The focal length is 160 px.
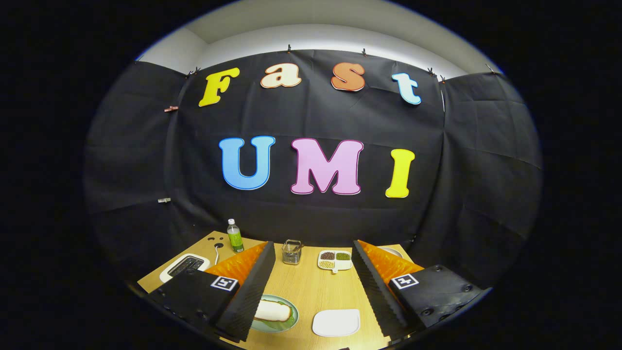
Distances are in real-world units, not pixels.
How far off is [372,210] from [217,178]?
90.4 cm

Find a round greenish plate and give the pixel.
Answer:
(295,314)

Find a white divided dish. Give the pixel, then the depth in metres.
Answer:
[335, 260], 0.626 metres

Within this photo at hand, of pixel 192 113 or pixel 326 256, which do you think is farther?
pixel 192 113

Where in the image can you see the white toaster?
(185, 266)

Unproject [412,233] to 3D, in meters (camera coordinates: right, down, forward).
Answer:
(0.623, 0.385, 0.838)

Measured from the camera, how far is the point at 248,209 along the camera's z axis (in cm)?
82.6

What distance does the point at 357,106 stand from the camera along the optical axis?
743 mm

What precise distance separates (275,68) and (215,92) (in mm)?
439

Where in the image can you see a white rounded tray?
(336,323)

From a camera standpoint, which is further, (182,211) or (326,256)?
(182,211)

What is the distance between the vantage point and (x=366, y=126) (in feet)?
2.483

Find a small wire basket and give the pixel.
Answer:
[292, 252]

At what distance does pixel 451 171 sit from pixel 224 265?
1.138 metres

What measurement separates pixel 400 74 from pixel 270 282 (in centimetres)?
146.3

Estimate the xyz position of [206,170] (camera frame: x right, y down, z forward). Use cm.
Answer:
(-66.0, -7.7, 80.7)

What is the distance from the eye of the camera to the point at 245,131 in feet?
2.539

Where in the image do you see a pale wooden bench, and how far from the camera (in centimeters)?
(311,291), 44.0 centimeters

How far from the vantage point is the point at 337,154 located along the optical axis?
775mm

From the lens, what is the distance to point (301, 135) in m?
0.771

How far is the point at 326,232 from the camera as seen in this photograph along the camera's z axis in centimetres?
82.8

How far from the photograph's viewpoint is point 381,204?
80.6cm
